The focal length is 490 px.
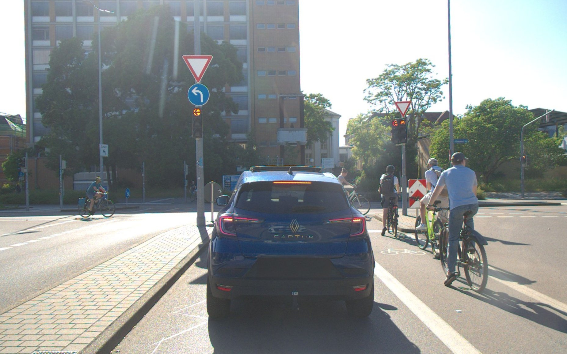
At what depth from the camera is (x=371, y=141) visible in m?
76.1

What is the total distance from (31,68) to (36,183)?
21590 mm

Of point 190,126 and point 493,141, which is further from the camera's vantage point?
point 190,126

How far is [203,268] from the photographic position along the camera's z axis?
8069mm

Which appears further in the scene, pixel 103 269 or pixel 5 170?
pixel 5 170

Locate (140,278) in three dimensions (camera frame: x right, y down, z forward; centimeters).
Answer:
(-194, 132, 678)

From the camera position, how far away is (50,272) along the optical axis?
7957mm

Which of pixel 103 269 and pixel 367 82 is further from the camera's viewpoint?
pixel 367 82

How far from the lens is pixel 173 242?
33.8 ft

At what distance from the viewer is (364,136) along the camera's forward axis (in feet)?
249

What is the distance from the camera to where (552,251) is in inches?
392

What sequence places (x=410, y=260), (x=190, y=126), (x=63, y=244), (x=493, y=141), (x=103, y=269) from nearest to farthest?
(x=103, y=269)
(x=410, y=260)
(x=63, y=244)
(x=493, y=141)
(x=190, y=126)

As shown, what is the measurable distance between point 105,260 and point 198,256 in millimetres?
1586

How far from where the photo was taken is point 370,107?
2847 inches

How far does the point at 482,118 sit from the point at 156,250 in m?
40.7

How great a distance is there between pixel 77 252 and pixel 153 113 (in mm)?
42986

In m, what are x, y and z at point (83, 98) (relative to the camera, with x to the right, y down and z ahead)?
(-20.31, -7.59, 50.49)

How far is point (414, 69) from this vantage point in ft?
228

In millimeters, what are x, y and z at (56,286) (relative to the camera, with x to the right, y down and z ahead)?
(-2858, 1316, 6282)

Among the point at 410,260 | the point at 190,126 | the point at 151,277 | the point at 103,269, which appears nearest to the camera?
the point at 151,277

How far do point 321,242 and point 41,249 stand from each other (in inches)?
334

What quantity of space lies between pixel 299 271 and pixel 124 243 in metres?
7.36

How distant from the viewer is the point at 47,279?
24.1 ft
